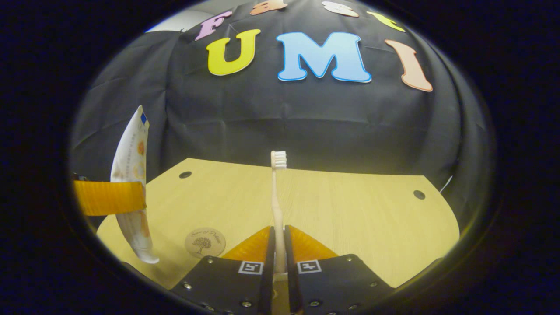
<question>Is it pixel 339,194 or pixel 341,128 that's closer to the camera?</question>
<answer>pixel 339,194</answer>
<question>Find the depth of the toothbrush at 278,217. Report lengths in inches. Roughly is fine.</question>
<answer>6 inches</answer>
<question>Calculate the distance from the toothbrush at 278,217 to pixel 358,118. Report lengths in inches. Roughly is fine.</question>
<answer>20 inches</answer>
<question>Which one is farther, camera-wise: pixel 367,176 or the coaster at 204,242?</question>
<answer>pixel 367,176</answer>
<question>How far from the camera would you say pixel 200,106 is? Report lengths in inches. Roughly is fine.</question>
<answer>25 inches</answer>
